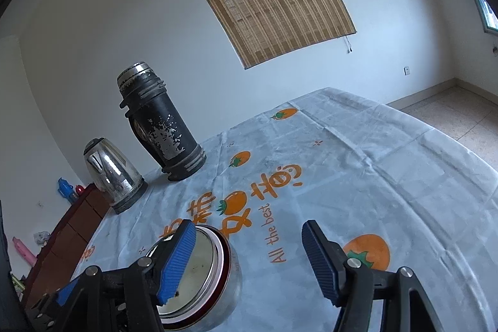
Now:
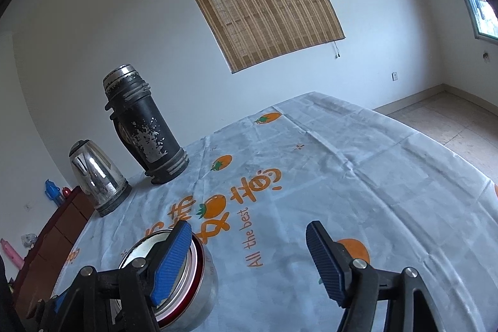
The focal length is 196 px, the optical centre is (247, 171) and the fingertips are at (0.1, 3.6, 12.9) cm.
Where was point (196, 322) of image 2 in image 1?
[221, 318]
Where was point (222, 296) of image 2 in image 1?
[244, 292]
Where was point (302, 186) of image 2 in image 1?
[322, 182]
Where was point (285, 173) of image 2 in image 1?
[305, 169]
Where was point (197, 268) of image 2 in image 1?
[224, 264]
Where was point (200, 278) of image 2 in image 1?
[227, 274]
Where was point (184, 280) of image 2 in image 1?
[211, 276]
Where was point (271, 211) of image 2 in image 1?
[293, 207]
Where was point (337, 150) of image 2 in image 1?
[355, 146]
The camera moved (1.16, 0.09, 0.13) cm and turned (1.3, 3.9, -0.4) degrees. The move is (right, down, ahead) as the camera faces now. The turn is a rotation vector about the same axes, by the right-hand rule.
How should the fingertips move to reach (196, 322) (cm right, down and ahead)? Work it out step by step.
Match in image 1: (221, 318)
Lens distortion: too large to triangulate
Depth ~ 12.7 cm
Right of the camera ~ -4.4 cm
Down from the camera ~ 12.9 cm
From the fingertips = (right, down, depth) - fingertips = (-4.4, 12.9, 12.7) - (0.1, 3.6, 12.9) = (-4.5, 9.3, -0.2) cm
If I closed now, would that point be between the fingertips? no
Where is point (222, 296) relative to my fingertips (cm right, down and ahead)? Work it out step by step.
Match in image 1: (244, 292)
Lens distortion: too large to triangulate
Depth ~ 18.1 cm
Right of the camera ~ -2.7 cm
Down from the camera ~ 13.6 cm
From the fingertips = (right, down, depth) - fingertips = (-2.7, 13.6, 18.1) - (0.1, 3.6, 12.9) = (-2.8, 10.0, 5.2) cm
If I closed now, would that point be between the fingertips? no
